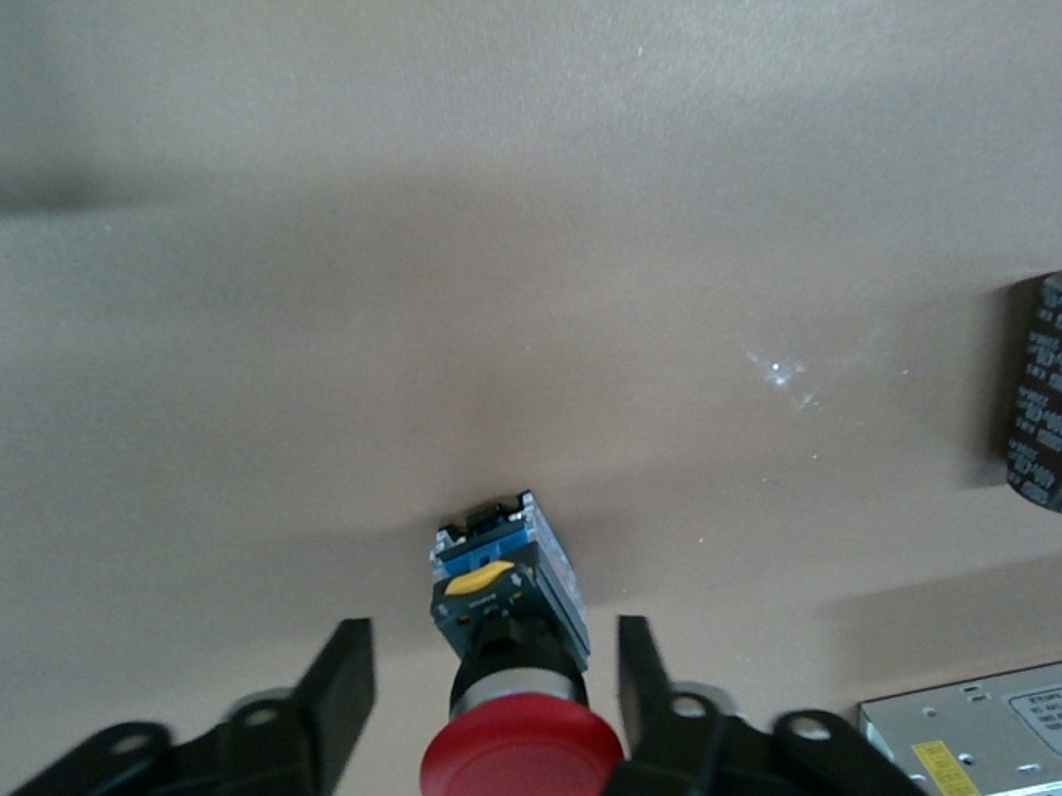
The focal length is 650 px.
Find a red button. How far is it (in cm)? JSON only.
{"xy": [525, 745], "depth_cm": 10.9}
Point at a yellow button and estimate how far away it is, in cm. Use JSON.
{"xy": [467, 584], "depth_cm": 14.5}
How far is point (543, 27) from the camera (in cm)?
13.5
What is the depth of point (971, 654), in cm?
21.9
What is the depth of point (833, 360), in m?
0.171
